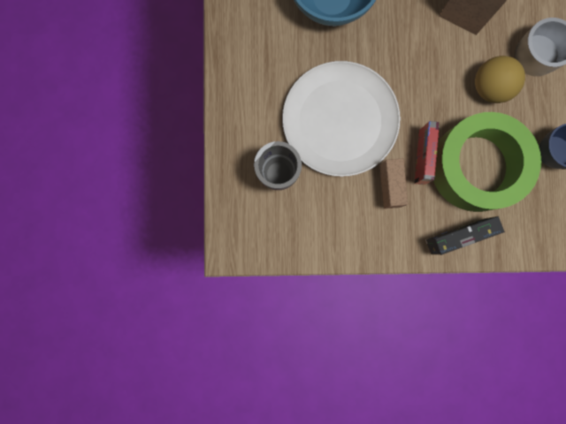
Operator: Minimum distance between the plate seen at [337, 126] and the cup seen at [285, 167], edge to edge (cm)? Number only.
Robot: 0.9
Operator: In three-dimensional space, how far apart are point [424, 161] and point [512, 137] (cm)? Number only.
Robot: 10.7
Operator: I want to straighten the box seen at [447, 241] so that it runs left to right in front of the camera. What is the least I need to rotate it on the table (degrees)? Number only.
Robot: 20
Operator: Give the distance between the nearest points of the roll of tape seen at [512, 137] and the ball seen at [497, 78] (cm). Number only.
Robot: 2.0
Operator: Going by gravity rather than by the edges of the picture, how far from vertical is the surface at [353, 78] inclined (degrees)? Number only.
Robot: 67
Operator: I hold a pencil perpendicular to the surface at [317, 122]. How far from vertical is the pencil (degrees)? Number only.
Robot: 0
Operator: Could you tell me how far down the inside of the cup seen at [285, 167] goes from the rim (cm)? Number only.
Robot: 6.8
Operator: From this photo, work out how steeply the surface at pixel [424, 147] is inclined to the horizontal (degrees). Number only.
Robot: 88
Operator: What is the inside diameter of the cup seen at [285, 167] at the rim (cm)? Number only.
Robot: 4.4
